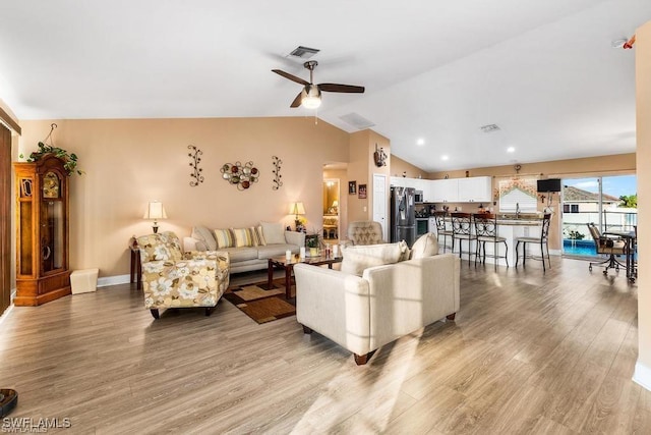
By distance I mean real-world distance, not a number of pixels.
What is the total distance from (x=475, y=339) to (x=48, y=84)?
550 centimetres

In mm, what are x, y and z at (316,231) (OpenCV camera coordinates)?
(-208, 342, 7363)

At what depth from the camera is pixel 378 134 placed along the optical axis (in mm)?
7648

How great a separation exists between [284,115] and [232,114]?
119 centimetres

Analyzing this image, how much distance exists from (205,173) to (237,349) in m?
4.06

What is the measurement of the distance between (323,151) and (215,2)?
4.85 metres

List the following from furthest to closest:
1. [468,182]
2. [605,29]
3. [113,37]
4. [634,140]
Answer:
[468,182] → [634,140] → [605,29] → [113,37]

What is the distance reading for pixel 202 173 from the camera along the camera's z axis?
5883 mm

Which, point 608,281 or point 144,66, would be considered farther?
point 608,281

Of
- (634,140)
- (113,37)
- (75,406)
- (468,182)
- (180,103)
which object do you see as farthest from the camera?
(468,182)

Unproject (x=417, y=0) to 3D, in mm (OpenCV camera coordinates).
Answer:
(836, -1967, 2781)

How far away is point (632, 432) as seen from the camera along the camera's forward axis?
173 cm

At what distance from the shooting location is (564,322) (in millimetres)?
3297

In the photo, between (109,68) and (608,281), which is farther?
(608,281)

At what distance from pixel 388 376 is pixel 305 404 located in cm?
67

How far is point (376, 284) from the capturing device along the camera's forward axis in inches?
97.3

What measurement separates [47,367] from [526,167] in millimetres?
9805

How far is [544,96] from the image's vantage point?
495cm

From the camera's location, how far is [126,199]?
204 inches

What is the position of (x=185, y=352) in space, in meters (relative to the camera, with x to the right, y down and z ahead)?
(-1.23, 1.19, 2.70)

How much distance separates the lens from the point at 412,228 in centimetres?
807

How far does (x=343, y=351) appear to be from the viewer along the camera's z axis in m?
2.69

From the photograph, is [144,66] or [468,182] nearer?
[144,66]
